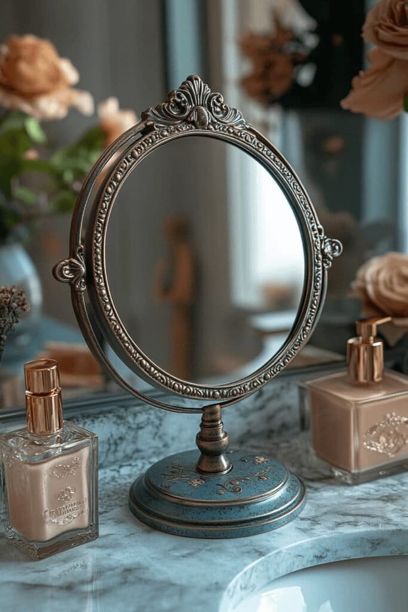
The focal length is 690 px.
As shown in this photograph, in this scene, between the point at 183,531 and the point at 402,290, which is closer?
the point at 183,531

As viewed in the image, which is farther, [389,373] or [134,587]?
[389,373]

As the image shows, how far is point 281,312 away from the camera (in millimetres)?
751

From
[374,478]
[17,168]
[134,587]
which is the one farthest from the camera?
[17,168]

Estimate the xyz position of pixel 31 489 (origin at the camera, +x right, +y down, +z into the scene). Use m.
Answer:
(-0.13, 0.14, 0.53)

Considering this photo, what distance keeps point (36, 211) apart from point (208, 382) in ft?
1.30

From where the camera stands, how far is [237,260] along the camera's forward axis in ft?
2.76

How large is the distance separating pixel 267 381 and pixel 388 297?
0.20 meters

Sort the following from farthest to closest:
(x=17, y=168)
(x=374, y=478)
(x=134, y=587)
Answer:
(x=17, y=168), (x=374, y=478), (x=134, y=587)

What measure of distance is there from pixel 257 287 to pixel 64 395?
0.28 metres

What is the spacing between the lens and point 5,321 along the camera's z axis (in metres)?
0.57

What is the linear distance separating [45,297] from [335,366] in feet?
1.16

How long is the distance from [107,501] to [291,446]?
22 cm

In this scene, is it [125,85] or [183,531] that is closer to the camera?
[183,531]

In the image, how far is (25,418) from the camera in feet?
2.09

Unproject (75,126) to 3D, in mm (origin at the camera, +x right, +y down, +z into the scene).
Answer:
(-173, -242, 932)

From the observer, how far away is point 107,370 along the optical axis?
0.57 meters

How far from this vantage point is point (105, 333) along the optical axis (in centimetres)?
56

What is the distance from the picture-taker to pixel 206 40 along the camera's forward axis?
845 millimetres

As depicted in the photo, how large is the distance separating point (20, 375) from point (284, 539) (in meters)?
0.32

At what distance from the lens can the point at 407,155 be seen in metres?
0.97

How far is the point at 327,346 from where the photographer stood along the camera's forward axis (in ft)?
2.61

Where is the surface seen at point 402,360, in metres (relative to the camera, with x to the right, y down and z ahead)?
(0.22, 0.06, 0.75)
